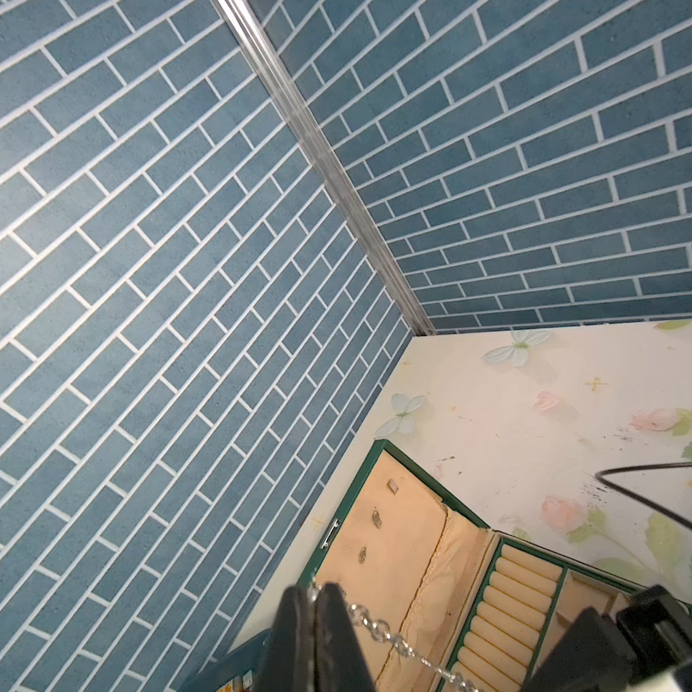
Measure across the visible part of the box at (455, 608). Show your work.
Actual size ~ 14.8 cm
Edges: (428, 656), (499, 532)
Apparent size = sqrt((499 - 428)**2 + (656 - 532)**2) = 143 px
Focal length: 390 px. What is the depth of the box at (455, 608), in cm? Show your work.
Distance = focal length * actual size / apparent size = 390 * 14.8 / 143 = 40.4 cm
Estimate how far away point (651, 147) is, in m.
0.458
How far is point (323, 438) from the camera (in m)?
0.774
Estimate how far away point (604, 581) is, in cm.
36.5
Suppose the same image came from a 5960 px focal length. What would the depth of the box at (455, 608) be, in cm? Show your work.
Distance = focal length * actual size / apparent size = 5960 * 14.8 / 143 = 616.8 cm
